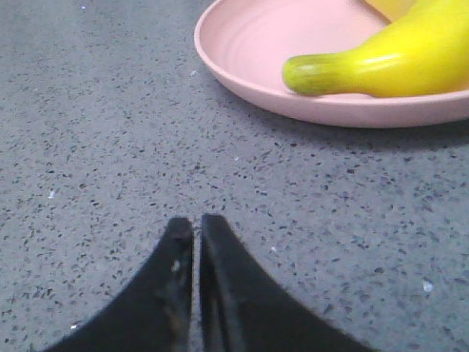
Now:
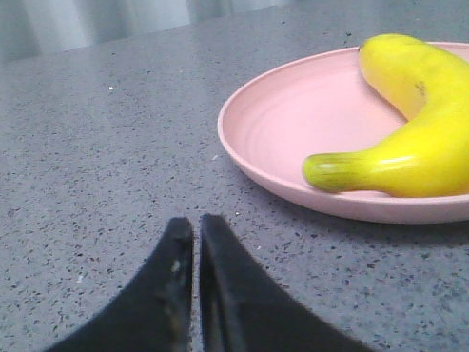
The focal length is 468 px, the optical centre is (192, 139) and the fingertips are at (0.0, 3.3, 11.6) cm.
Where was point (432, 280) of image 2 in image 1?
[414, 182]
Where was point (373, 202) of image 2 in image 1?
[355, 104]
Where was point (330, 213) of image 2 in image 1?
[311, 121]
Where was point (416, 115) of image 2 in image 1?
[404, 14]
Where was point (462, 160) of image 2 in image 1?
[451, 55]
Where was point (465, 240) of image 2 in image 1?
[449, 142]
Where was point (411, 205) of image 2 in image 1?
[395, 105]
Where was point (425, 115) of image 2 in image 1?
[414, 13]
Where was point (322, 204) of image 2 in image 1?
[302, 111]
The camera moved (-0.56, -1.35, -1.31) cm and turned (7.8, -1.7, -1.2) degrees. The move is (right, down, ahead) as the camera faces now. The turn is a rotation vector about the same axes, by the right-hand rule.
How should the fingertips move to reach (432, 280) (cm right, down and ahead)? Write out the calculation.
In image 1: (414, 182)
Lens distortion: small
Without the rotation = (414, 182) rotated by (-7.8, 1.7, 1.2) degrees = (435, 254)
Disparity in y = 254 − 280 = -26 px
Pixels from centre = 254 − 139 = 115 px
Depth = (focal length × move down − pixels from centre × move ahead) / disparity = (468 × (-1.35) − 115 × (-1.31)) / (-26) = (-631.8 − (-150.65)) / (-26) = -481.15 / (-26) = 18.5 cm
Right of the camera = (x − centre x) × depth / focal length = (432 − 192) × 18.5 / 468 = 9.5 cm
Down from the camera = (y − centre y) × depth / focal length = (280 − 139) × 18.5 / 468 = 5.6 cm
From the fingertips = (right, down, depth) − fingertips = (9.5, 5.6, 18.5) − (0.0, 3.3, 11.6) = (9.5, 2.3, 6.9) cm
If I closed now, would that point be between the fingertips? no
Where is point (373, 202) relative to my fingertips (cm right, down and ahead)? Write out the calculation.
In image 1: (355, 104)
Lens distortion: small
Without the rotation = (355, 104) rotated by (-7.8, 1.7, 1.2) degrees = (371, 171)
Disparity in y = 171 − 202 = -31 px
Pixels from centre = 171 − 139 = 32 px
Depth = (focal length × move down − pixels from centre × move ahead) / disparity = (468 × (-1.35) − 32 × (-1.31)) / (-31) = (-631.8 − (-41.92)) / (-31) = -589.88 / (-31) = 19.0 cm
Right of the camera = (x − centre x) × depth / focal length = (373 − 192) × 19.0 / 468 = 7.3 cm
Down from the camera = (y − centre y) × depth / focal length = (202 − 139) × 19.0 / 468 = 2.6 cm
From the fingertips = (right, down, depth) − fingertips = (7.3, 2.6, 19.0) − (0.0, 3.3, 11.6) = (7.3, -0.7, 7.4) cm
If I closed now, would that point be between the fingertips? no
